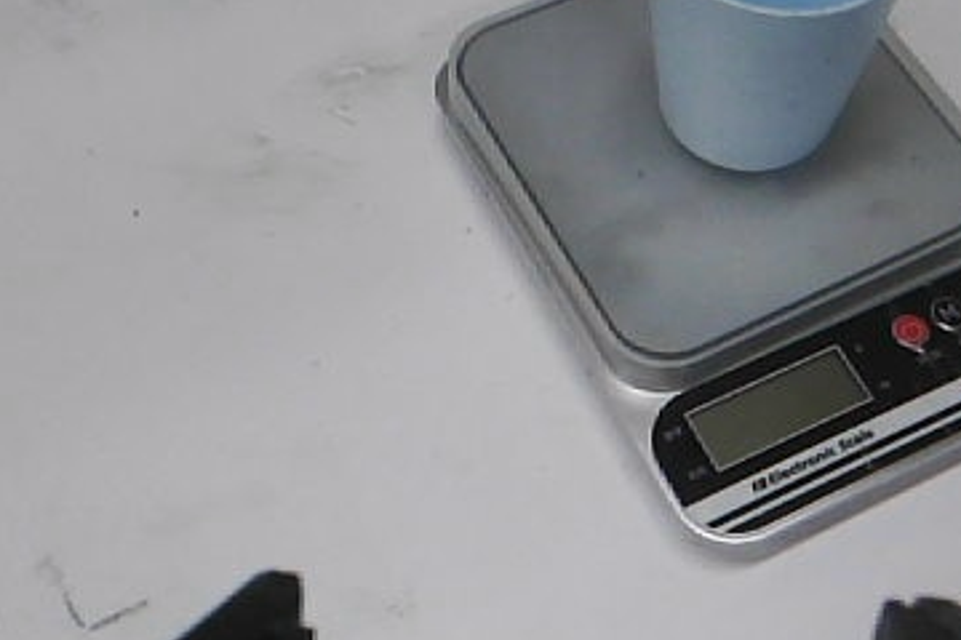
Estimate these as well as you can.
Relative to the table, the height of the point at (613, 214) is 1.5 in.
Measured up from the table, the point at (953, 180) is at 1.4 in.
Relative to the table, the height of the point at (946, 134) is 1.4 in.
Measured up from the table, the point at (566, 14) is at 1.5 in.
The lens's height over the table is 14.5 in.
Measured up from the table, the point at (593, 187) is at 1.5 in.
